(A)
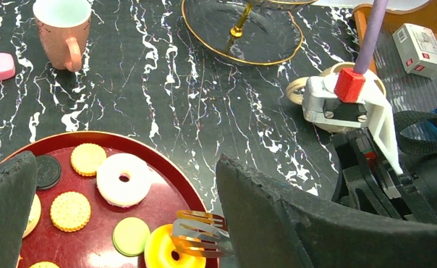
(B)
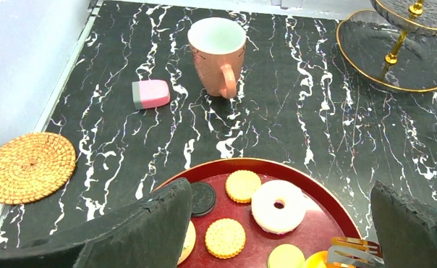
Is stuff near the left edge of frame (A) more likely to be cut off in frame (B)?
No
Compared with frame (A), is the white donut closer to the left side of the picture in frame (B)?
No
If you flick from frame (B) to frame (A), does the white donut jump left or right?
Left
